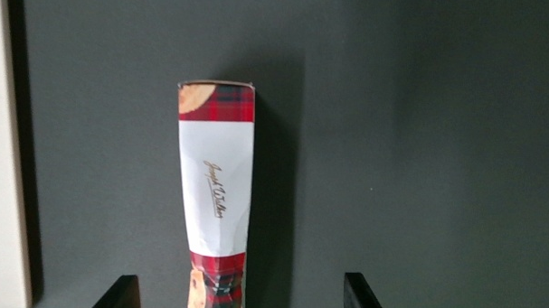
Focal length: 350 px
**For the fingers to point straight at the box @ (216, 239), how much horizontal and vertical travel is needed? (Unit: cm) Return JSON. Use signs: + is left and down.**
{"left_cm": 1.4, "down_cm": -0.6}

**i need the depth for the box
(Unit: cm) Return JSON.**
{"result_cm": 18.9}

